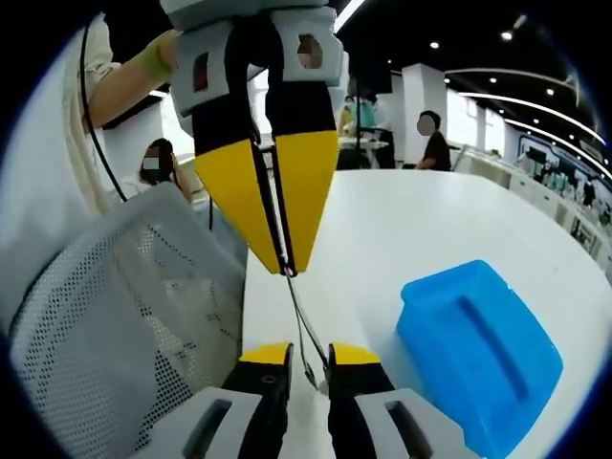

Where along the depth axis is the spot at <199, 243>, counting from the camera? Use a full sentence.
Relative to the camera, the spot at <199, 243> sits at a depth of 0.210 meters.
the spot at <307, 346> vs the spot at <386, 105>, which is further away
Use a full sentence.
Of the two, the spot at <307, 346> and the spot at <386, 105>, the farther is the spot at <386, 105>.
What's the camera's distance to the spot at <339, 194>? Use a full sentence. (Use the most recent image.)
The spot at <339, 194> has a depth from the camera of 0.484 meters.
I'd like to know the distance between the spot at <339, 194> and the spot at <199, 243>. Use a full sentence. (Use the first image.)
The straight-line distance between the spot at <339, 194> and the spot at <199, 243> is 0.363 meters.
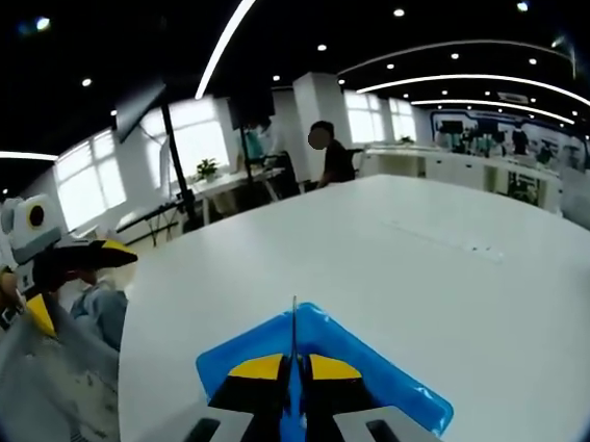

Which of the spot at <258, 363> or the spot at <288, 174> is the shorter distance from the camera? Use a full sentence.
Checking the spot at <258, 363> against the spot at <288, 174>, the one with less depth is the spot at <258, 363>.
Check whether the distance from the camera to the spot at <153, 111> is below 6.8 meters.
yes
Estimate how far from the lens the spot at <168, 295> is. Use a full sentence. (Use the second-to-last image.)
Looking through the camera, the spot at <168, 295> is about 0.156 meters away.
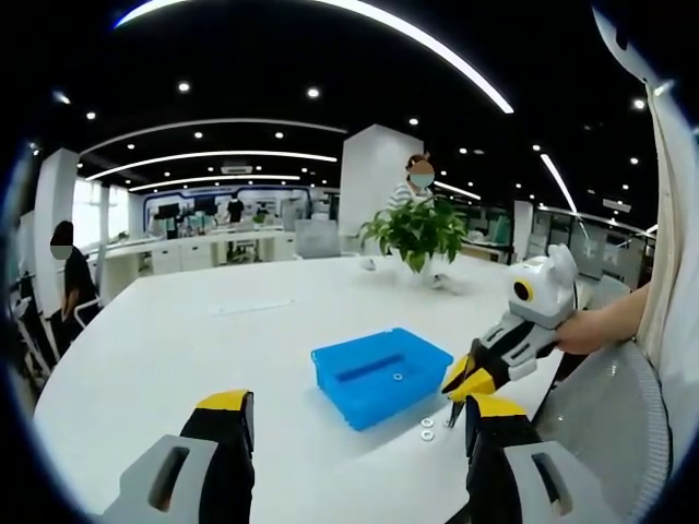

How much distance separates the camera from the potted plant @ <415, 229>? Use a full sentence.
The depth of the potted plant @ <415, 229> is 0.710 meters.
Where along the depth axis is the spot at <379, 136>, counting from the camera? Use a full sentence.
The spot at <379, 136> lies at roughly 2.834 meters from the camera.
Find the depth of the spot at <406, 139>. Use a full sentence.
The distance between the camera and the spot at <406, 139> comes out to 3.032 meters.
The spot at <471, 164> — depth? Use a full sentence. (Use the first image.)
Looking through the camera, the spot at <471, 164> is about 1.905 meters away.
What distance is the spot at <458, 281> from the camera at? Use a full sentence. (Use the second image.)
The camera is separated from the spot at <458, 281> by 0.248 meters.
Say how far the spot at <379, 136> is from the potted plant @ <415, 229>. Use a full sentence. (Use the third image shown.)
The straight-line distance between the spot at <379, 136> and the potted plant @ <415, 229> is 2.895 meters.
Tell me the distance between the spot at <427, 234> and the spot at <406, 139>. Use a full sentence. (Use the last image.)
A straight line from the spot at <427, 234> to the spot at <406, 139> would be 3.146 meters long.
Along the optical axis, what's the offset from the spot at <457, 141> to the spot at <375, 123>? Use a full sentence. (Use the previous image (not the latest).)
The depth offset of the spot at <375, 123> relative to the spot at <457, 141> is 1.349 meters.
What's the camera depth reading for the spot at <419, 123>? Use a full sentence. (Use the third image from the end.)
The spot at <419, 123> sits 1.507 meters from the camera.
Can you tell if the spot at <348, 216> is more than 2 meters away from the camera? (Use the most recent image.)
yes
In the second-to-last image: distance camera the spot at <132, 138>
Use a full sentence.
In camera coordinates, the spot at <132, 138> has a depth of 3.076 meters.
